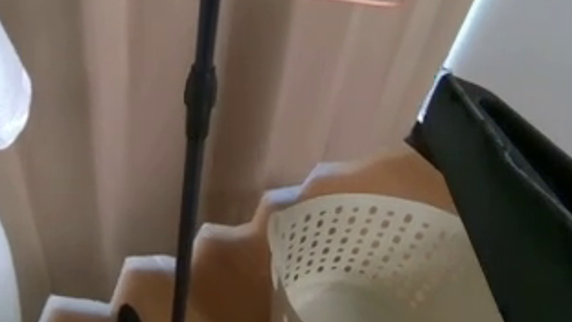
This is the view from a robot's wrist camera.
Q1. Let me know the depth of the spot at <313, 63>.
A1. 1.22 m

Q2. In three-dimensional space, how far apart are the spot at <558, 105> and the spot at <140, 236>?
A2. 0.94 m

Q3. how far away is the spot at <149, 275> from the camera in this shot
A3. 1.37 m

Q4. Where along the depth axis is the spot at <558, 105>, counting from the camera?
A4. 1.43 m

